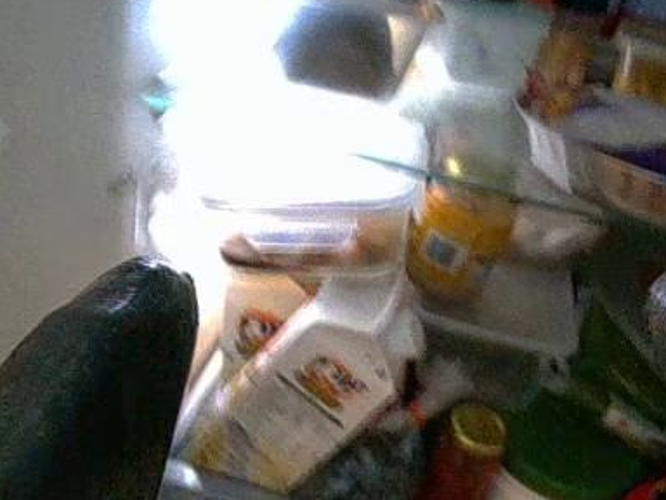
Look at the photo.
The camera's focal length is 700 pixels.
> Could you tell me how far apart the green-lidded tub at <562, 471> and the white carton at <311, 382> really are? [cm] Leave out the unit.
16.7
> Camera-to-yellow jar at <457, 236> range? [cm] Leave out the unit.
45.1
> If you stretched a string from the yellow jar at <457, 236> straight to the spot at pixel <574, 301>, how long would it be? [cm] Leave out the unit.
10.2
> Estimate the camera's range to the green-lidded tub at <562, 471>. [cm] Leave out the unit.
42.6
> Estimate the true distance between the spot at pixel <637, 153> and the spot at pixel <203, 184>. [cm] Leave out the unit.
23.5
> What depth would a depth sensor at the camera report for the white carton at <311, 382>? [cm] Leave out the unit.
41.1
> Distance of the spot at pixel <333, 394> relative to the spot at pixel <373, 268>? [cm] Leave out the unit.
7.8
